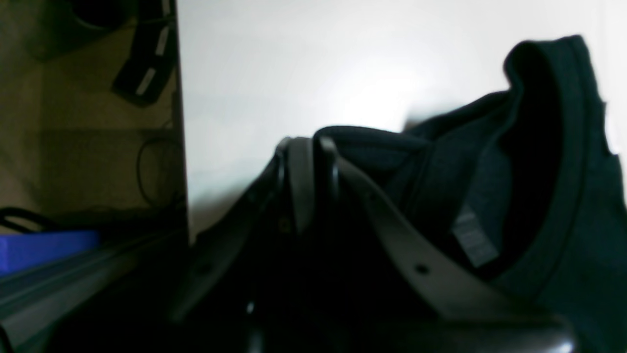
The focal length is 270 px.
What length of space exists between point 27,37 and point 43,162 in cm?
33.9

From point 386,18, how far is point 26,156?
943mm

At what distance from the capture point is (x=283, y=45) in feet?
0.52

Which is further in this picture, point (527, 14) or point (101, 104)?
point (101, 104)

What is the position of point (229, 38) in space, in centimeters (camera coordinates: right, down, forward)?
(-4.8, -7.9, 15.2)

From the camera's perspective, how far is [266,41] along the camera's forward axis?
6.17 inches

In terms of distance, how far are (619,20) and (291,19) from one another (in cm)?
31.5

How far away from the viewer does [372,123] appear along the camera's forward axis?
6.66 inches

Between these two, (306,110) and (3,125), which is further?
(3,125)

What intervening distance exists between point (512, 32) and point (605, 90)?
0.363ft

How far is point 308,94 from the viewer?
160 mm

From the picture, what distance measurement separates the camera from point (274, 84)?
0.16m

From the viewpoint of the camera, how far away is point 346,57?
168 mm

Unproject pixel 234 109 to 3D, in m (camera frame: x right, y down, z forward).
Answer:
(-0.044, -0.038, 0.150)

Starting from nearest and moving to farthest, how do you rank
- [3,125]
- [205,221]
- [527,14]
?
1. [205,221]
2. [527,14]
3. [3,125]

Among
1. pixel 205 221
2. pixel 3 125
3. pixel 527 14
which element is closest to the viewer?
pixel 205 221

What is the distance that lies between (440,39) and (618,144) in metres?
0.19

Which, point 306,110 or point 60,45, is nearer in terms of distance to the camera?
point 306,110

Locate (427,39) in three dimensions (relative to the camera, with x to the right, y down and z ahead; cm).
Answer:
(7.8, -9.4, 18.5)

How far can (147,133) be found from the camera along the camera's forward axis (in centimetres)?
74.8

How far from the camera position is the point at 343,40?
169 mm

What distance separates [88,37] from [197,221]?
0.90m

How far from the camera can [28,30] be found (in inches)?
27.54
